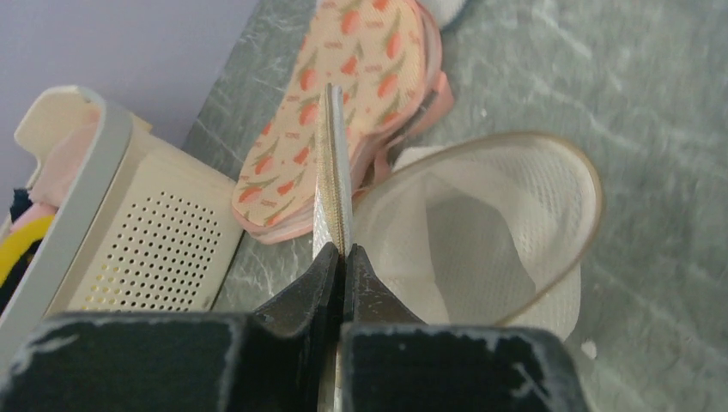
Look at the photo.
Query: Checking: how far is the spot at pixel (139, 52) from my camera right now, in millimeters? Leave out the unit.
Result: 557
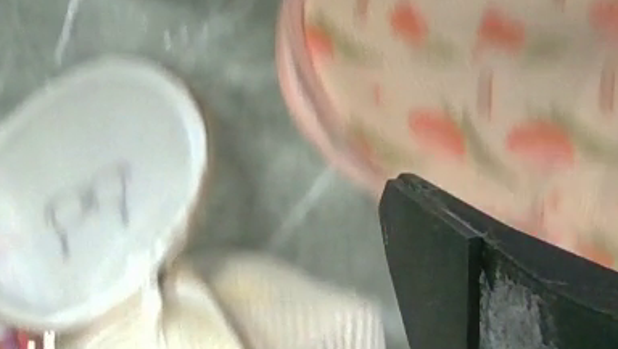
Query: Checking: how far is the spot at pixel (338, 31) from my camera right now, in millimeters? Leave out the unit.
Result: 347
